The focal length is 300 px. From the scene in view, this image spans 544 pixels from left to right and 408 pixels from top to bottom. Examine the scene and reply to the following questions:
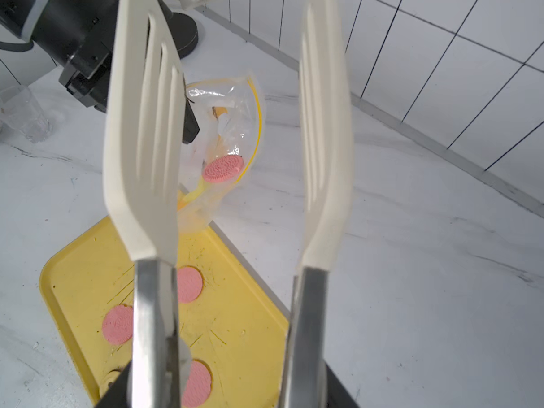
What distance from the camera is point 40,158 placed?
1.470ft

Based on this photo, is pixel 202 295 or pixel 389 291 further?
pixel 389 291

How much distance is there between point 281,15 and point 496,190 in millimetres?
421

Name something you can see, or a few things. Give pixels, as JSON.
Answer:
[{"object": "clear glass", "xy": [26, 113]}]

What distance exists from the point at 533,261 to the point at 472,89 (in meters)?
0.216

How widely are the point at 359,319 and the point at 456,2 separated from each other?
36.5 centimetres

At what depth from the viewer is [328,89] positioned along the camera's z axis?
7.9cm

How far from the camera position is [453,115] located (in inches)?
18.74

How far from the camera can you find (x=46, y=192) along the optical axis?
16.64 inches

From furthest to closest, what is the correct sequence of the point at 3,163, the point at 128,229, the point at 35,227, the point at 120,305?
1. the point at 3,163
2. the point at 35,227
3. the point at 120,305
4. the point at 128,229

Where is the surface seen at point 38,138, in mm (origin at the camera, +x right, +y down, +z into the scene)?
(-399, -104, 458)

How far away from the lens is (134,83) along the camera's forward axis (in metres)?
0.082

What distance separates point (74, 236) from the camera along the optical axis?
0.398 m

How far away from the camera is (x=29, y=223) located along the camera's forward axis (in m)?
0.399

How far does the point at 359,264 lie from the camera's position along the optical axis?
411mm

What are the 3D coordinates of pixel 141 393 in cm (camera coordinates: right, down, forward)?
(-2.9, 3.9, 6.4)

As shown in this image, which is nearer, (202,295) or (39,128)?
(202,295)

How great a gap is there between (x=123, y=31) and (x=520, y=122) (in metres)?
0.498
